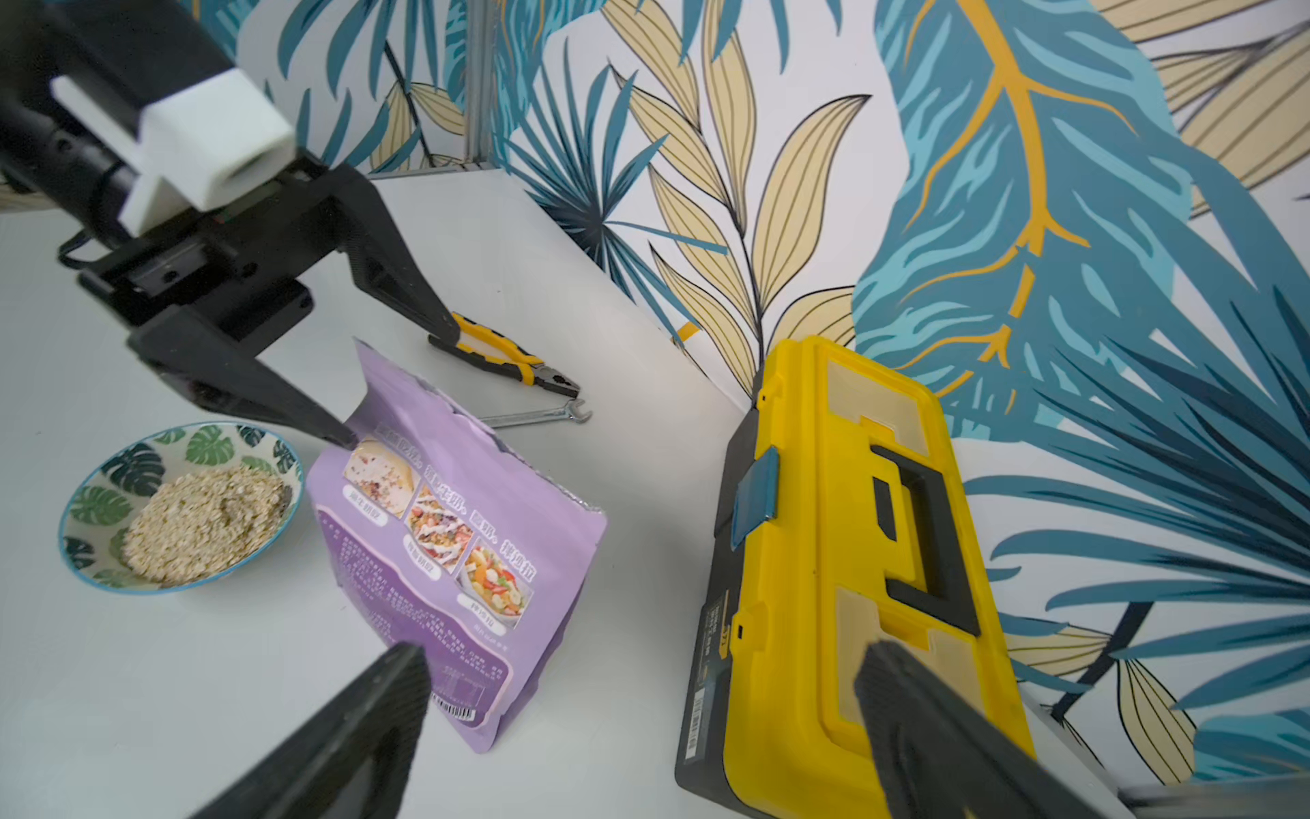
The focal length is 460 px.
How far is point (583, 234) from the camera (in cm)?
73.4
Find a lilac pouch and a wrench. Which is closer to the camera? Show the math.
Lilac pouch: at (461, 544), depth ≈ 24.8 cm
Wrench: at (570, 413), depth ≈ 52.2 cm
Depths: 24.8 < 52.2
Answer: lilac pouch
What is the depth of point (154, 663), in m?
0.299
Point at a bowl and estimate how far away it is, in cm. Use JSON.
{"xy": [211, 445], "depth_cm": 35.1}
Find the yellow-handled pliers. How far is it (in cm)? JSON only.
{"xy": [516, 362], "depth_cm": 53.4}
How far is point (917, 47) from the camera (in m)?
0.390
